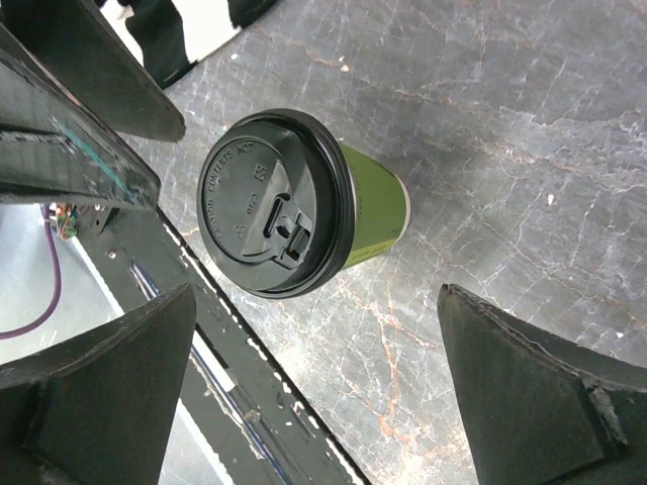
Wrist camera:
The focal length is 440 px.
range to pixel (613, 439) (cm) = 6.1
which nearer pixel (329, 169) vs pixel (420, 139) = pixel (329, 169)
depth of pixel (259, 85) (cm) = 35.1
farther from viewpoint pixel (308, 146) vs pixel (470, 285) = pixel (470, 285)
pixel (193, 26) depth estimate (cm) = 37.7
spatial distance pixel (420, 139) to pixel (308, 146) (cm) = 11.9
